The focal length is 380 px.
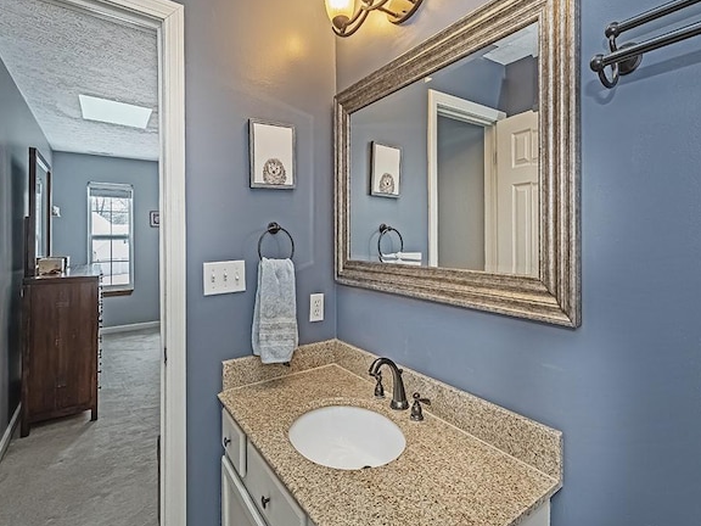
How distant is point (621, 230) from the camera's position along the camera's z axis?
2.61 ft

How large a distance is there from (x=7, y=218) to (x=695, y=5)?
3.74 meters

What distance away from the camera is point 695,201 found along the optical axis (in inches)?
27.3

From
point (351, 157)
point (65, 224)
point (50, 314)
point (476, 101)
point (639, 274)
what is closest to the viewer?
point (639, 274)

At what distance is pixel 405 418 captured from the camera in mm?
1221

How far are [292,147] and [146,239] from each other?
5.19 meters

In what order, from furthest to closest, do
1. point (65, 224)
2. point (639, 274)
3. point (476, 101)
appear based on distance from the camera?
point (65, 224), point (476, 101), point (639, 274)

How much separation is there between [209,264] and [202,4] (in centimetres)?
95

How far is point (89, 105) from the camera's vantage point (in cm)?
344

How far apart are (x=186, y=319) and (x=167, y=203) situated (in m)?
0.42

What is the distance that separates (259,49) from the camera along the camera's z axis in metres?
1.53

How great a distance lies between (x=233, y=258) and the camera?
151 cm

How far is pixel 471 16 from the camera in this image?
3.55ft

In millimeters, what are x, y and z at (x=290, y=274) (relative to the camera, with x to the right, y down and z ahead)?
(-241, 46, 1552)

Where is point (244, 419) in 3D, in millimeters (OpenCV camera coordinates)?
(-336, 495, 1229)

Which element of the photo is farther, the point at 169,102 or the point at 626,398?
the point at 169,102

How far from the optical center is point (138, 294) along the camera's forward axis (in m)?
5.95

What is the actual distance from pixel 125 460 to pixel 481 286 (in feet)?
8.39

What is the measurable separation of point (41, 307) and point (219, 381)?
215 centimetres

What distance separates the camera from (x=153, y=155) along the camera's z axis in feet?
17.9

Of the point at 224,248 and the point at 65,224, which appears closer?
the point at 224,248

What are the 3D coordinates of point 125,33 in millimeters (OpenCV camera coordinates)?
(-1256, -1286, 2173)

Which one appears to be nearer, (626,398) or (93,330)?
(626,398)
